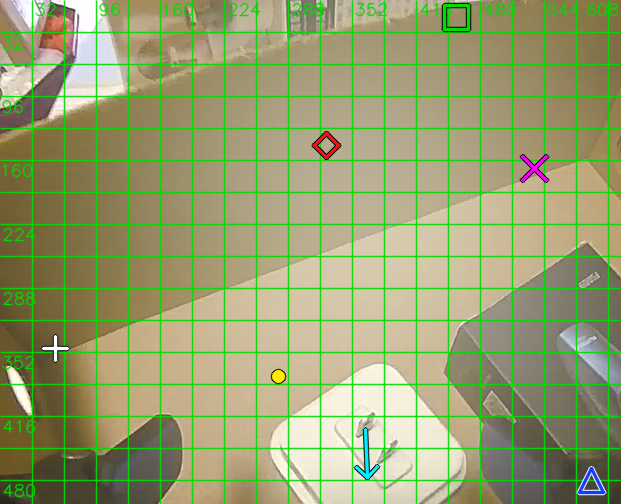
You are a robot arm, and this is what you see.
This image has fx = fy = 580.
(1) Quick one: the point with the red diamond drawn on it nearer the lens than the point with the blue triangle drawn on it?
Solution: No.
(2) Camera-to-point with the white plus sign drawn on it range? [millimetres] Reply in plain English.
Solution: Measured from the camera, the point with the white plus sign drawn on it is 247mm away.
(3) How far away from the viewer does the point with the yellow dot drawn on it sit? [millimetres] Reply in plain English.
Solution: The point with the yellow dot drawn on it appears at a camera distance of 247mm.
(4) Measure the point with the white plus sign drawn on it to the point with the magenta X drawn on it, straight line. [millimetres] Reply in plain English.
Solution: distance from the point with the white plus sign drawn on it to the point with the magenta X drawn on it is roughly 262mm
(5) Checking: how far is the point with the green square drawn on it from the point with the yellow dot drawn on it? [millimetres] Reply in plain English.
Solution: The point with the green square drawn on it and the point with the yellow dot drawn on it sit about 163mm from each other.
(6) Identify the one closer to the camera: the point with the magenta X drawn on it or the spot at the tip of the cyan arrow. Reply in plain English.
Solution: Of the point with the magenta X drawn on it and the spot at the tip of the cyan arrow, the lower depth value goes to the spot at the tip of the cyan arrow.
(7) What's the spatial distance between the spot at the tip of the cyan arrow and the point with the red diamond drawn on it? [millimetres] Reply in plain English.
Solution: The distance from the spot at the tip of the cyan arrow to the point with the red diamond drawn on it is 125mm.
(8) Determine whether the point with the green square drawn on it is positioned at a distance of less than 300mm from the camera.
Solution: Yes.
